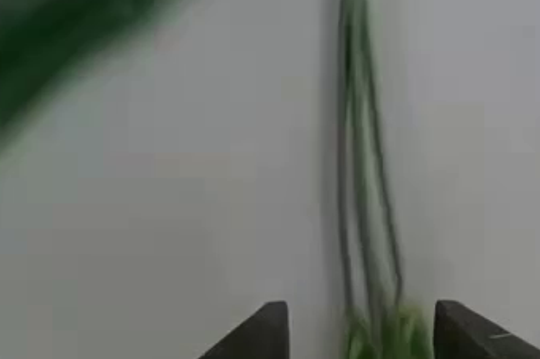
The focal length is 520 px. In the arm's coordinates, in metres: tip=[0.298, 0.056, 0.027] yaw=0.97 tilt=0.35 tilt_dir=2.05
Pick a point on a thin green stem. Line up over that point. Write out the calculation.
Thin green stem: at (366, 220)
Going straight down, the gripper lands at: (331, 298)
Error right in the image ≈ 0.010 m
Error up in the image ≈ 0.021 m
Image right, in the arm's axes = (cos(yaw), sin(yaw)) = (cos(0.97), sin(0.97)) = (0.565, 0.825)
Image up, in the arm's axes = (-sin(yaw), cos(yaw)) = (-0.825, 0.565)
Move = error right · image right + error up · image up = 0.010 · (0.565, 0.825) + 0.021 · (-0.825, 0.565) = (-0.012, 0.020) m
New position = tip + move = (0.298, 0.056) + (-0.012, 0.020) = (0.286, 0.076) m
Distance to move = √((-0.012)² + 0.020²) = 0.023 m
Lined up to begin with (within 0.02 m)? 0.023 ≥ 0.02, so no
